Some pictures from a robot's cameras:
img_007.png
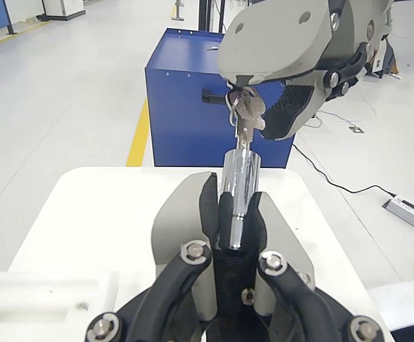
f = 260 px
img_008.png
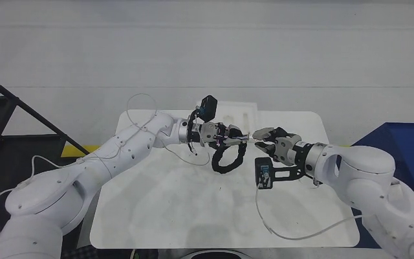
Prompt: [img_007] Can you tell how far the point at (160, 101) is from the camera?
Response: 0.67 meters

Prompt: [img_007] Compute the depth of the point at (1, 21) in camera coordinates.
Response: 4.09 meters

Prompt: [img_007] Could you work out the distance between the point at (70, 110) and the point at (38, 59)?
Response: 1.67 meters

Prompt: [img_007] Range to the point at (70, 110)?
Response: 2.28 meters

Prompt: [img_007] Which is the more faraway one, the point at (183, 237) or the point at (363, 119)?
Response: The point at (363, 119)

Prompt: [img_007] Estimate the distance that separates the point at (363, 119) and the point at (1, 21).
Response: 5.26 meters

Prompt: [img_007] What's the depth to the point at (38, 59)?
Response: 3.36 meters

